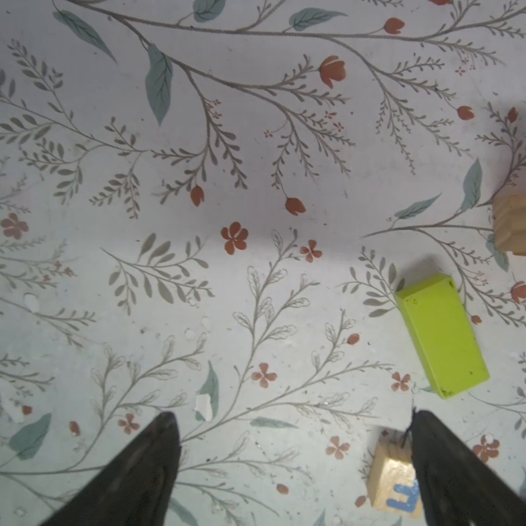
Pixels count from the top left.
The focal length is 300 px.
### If a level laser beam moves downward across the image from its top, which of the tan block seen at (391, 470) or the green block seen at (435, 314) does it cross first? Return JSON.
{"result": "the green block"}

### Turning the photo 90 degrees so its left edge becomes the bottom, would the green block seen at (435, 314) be below or above the gripper? Return JSON.
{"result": "above"}

### Scanning the camera image from right to left, does the tan block seen at (391, 470) show up earlier than the gripper? Return JSON.
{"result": "yes"}

### Suppose the photo is turned upside down. Does the green block seen at (435, 314) end up nearer the bottom than the tan block seen at (391, 470)? Return JSON.
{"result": "yes"}

### Pushing the green block seen at (435, 314) from its left side in the image, would it travel toward the edge or the middle of the photo? Return JSON.
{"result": "the edge"}

